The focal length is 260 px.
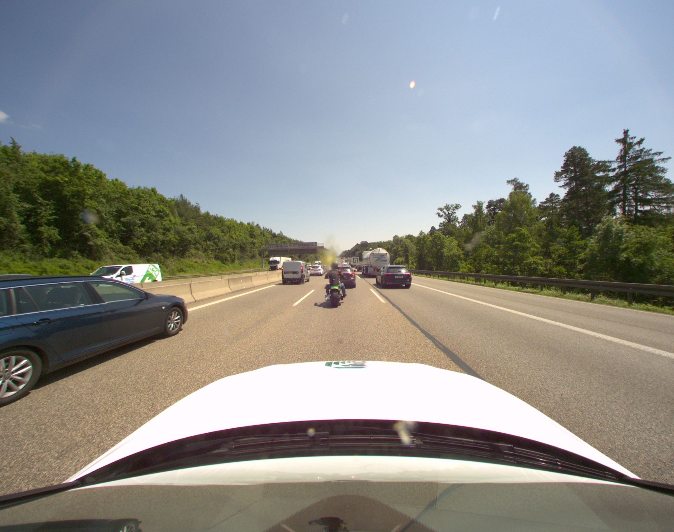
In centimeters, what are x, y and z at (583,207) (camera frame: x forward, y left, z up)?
(4055, -4007, 934)

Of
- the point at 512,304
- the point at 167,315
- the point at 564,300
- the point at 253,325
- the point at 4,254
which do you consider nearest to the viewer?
the point at 167,315

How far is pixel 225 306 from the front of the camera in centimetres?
990

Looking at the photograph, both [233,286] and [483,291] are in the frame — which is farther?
[233,286]

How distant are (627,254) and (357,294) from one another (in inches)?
1381

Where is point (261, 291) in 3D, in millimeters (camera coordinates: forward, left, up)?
(15267, 4460, -1509)

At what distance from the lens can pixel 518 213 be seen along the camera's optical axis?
1693 inches

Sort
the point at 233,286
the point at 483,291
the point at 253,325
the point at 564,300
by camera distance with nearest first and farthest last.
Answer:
1. the point at 253,325
2. the point at 564,300
3. the point at 483,291
4. the point at 233,286

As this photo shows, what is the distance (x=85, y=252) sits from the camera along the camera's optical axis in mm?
37882

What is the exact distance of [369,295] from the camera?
12.5 meters

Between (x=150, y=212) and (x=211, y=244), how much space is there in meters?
19.6

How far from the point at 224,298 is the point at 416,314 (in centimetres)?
931

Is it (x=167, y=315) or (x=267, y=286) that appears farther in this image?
(x=267, y=286)

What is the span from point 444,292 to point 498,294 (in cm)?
241

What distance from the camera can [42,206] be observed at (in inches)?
1286

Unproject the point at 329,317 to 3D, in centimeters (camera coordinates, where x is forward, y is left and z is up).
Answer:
(743, 20, -148)

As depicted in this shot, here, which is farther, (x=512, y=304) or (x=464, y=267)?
(x=464, y=267)

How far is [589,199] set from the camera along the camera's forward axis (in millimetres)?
44189

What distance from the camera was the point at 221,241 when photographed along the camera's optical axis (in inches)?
3008

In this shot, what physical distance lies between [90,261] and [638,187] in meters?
73.5

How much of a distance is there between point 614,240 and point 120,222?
68069 mm

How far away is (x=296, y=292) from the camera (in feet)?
47.0

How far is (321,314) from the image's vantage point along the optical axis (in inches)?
306
